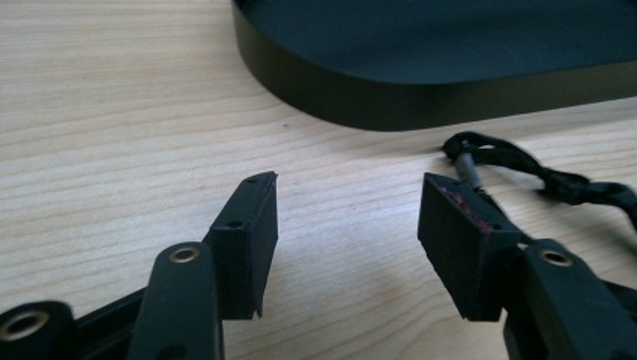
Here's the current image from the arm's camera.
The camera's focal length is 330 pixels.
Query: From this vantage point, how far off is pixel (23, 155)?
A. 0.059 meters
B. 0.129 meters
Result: B
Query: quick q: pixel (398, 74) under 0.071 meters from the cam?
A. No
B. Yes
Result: A
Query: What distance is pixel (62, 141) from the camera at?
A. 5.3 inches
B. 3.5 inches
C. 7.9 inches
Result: A
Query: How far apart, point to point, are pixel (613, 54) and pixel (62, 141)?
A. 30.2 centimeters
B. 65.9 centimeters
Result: A
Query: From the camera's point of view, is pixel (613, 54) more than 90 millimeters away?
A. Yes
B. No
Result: A
